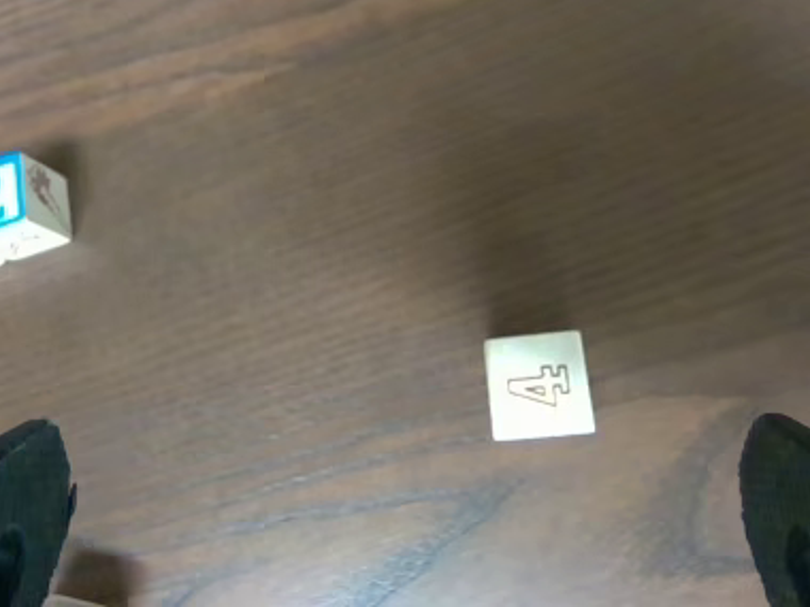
| the block near (536, 363) sideways distance from gripper | right by 1.7 inches |
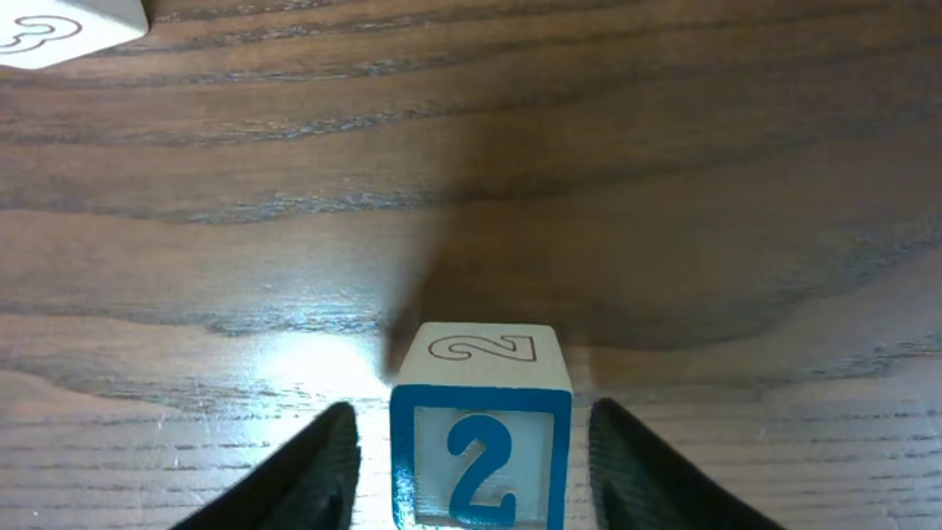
| the block near (482, 392) sideways distance from gripper | right by 0.1 inches |
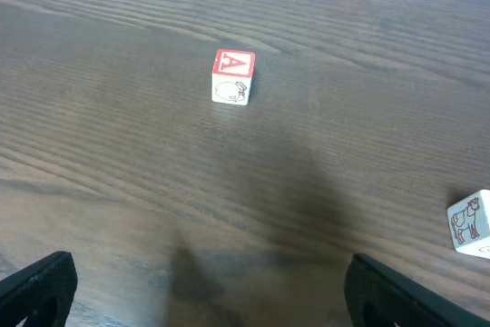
| the cube near (473, 213) sideways distance from gripper | right by 6.2 inches |
